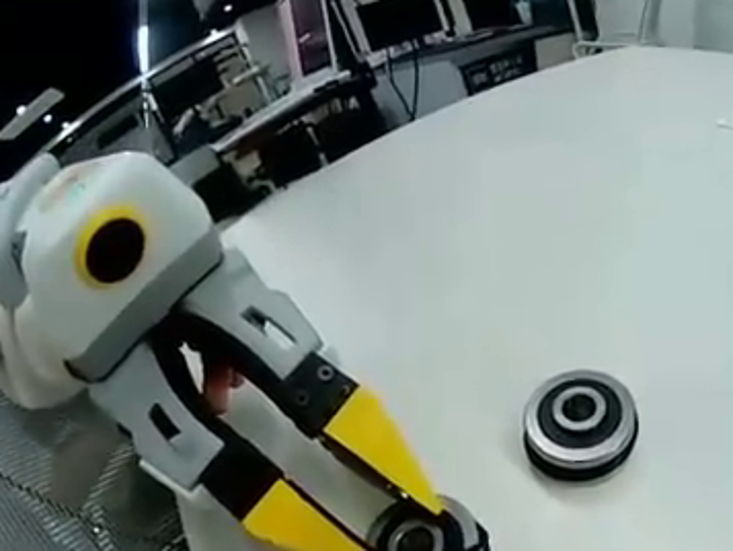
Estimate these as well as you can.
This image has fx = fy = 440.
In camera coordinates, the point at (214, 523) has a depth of 18.4 centimetres.
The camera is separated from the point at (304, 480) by 18.4 centimetres.
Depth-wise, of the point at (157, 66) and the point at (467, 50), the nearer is the point at (467, 50).
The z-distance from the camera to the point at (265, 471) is 12.6 centimetres.
